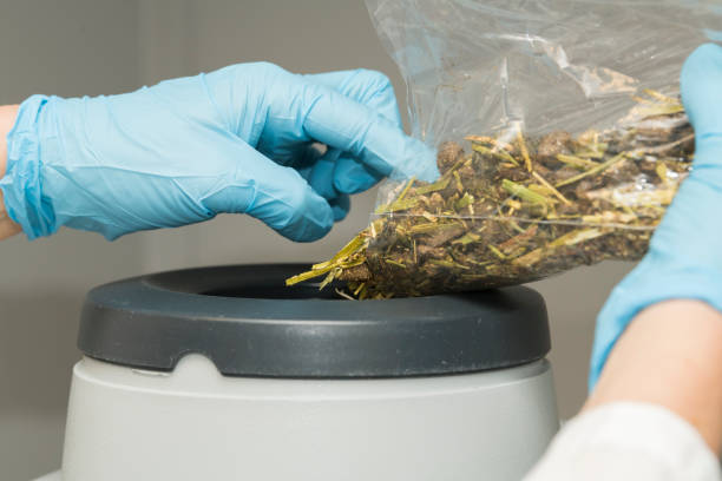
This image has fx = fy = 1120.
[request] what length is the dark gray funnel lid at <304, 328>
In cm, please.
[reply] roughly 23.0 centimeters
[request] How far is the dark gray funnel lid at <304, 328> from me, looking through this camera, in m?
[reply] roughly 0.532 meters
